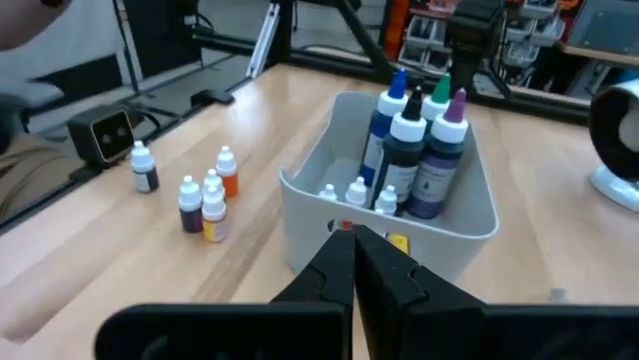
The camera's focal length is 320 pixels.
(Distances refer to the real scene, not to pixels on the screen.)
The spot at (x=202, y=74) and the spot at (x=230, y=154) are 289 centimetres apart.
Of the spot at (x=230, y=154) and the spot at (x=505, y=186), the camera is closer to the spot at (x=230, y=154).
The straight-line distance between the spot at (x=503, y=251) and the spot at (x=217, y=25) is 75 centimetres.
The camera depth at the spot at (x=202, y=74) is 286 centimetres.
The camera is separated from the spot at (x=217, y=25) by 75 centimetres.
